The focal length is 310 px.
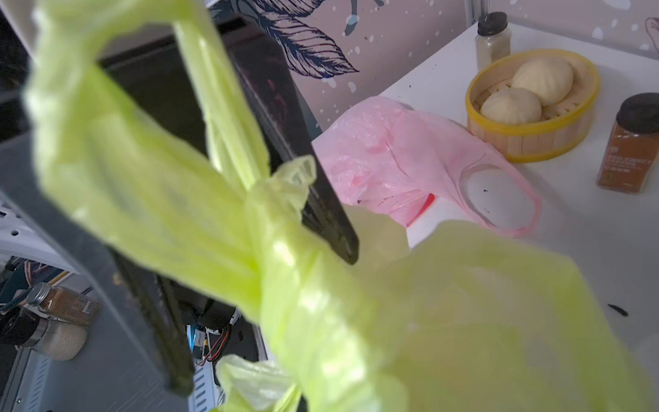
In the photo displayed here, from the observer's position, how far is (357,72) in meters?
0.71

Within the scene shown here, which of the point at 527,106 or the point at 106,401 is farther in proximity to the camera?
the point at 106,401

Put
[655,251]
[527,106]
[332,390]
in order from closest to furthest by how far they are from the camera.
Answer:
[332,390], [655,251], [527,106]

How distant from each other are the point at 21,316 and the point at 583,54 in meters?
1.06

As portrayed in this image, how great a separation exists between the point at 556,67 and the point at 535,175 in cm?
14.9

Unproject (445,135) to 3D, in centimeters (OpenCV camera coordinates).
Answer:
(19.1, -10.8, 50.6)

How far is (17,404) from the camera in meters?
0.60

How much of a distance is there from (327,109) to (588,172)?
512 millimetres

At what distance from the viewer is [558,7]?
1.916ft

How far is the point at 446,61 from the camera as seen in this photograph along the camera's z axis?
0.65m

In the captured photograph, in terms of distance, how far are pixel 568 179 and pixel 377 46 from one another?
47.2cm

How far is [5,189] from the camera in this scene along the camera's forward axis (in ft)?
0.22

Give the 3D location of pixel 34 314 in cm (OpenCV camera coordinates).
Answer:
(-54.3, 18.6, 55.6)

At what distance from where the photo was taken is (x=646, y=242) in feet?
1.12

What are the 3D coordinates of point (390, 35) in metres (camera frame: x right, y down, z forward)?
(0.140, -0.365, 0.697)

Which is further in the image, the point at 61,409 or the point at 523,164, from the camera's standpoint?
the point at 61,409

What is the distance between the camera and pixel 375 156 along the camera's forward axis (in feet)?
1.86

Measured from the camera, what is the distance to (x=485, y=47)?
1.671 ft

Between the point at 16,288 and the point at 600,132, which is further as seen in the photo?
the point at 16,288

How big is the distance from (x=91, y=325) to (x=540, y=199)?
0.85 m

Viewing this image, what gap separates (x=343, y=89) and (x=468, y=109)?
33.5 cm

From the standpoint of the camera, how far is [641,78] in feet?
1.48

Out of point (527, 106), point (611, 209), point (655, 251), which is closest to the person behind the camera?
point (655, 251)
